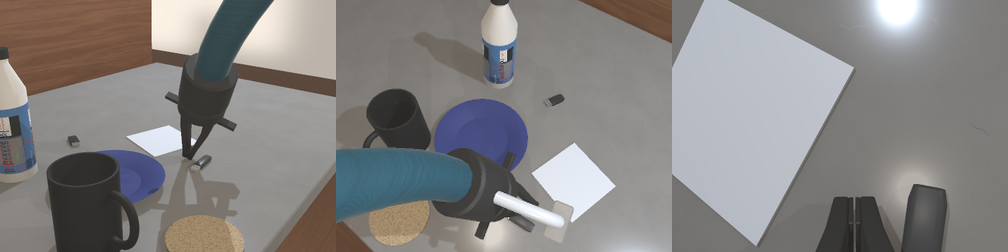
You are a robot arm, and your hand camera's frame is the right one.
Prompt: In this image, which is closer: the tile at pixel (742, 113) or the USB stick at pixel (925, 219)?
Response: The USB stick, it seems.

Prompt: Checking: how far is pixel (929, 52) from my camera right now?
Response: Approximately 12.7 cm.

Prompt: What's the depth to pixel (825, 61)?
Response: Depth: 14.2 cm.

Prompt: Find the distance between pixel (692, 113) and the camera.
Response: 17.0 cm or so.

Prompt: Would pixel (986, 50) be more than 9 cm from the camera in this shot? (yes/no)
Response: Yes

